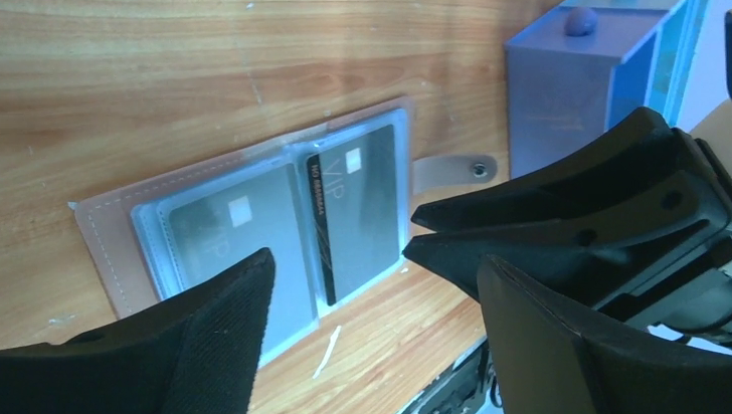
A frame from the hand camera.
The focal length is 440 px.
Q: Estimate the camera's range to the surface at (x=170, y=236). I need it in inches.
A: 6.0
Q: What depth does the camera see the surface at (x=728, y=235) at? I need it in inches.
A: 5.9
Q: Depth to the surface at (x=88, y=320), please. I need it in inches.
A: 6.0
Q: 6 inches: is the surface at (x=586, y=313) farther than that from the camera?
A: No.
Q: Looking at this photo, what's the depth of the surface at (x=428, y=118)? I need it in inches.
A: 9.9
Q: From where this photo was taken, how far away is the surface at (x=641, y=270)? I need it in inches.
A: 6.5
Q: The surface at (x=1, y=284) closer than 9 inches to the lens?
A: Yes.
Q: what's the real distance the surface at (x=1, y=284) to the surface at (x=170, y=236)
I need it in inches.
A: 1.9
